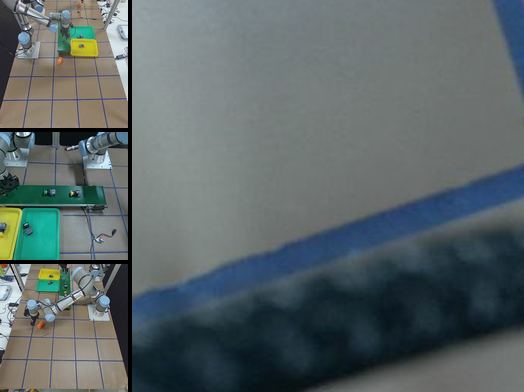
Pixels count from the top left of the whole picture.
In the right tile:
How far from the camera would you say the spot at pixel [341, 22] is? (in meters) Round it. 0.23 m.
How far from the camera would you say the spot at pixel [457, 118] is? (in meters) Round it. 0.23 m.
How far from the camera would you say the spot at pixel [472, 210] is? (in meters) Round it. 0.23 m.
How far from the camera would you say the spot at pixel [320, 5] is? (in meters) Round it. 0.23 m.
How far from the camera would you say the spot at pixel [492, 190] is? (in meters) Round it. 0.23 m.
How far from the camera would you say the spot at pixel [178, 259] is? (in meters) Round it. 0.23 m.
